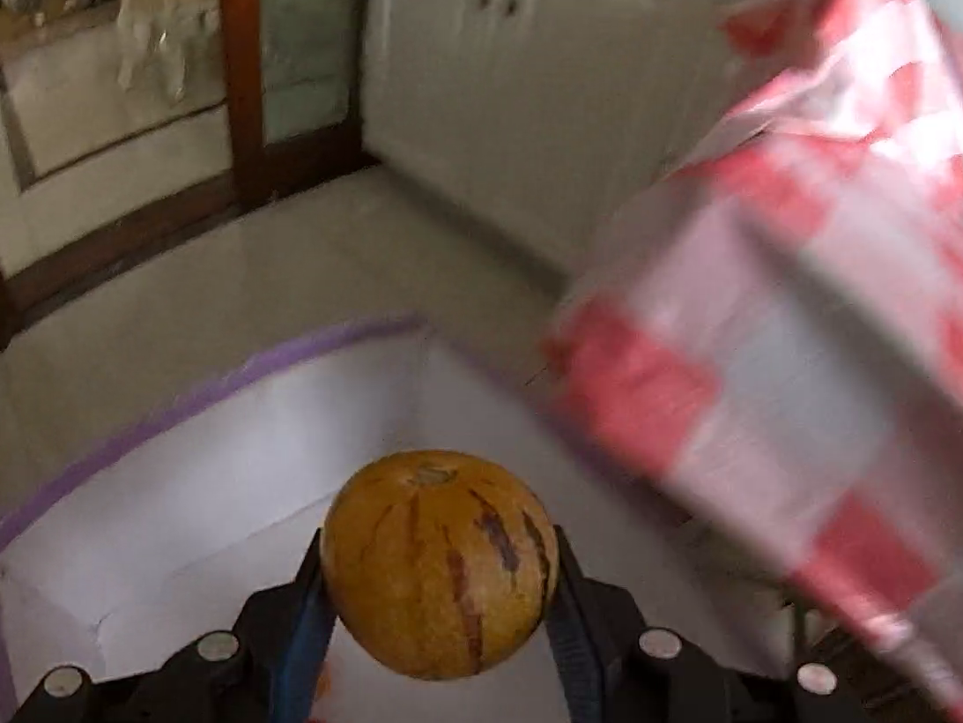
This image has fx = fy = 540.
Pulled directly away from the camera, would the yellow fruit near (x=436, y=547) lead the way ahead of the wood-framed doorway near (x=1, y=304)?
no
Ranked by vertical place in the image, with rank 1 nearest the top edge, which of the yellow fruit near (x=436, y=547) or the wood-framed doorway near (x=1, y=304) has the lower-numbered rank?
the wood-framed doorway
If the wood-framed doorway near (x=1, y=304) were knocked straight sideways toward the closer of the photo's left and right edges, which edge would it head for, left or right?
left
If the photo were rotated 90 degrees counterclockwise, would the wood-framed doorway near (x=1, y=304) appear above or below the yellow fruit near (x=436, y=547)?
below
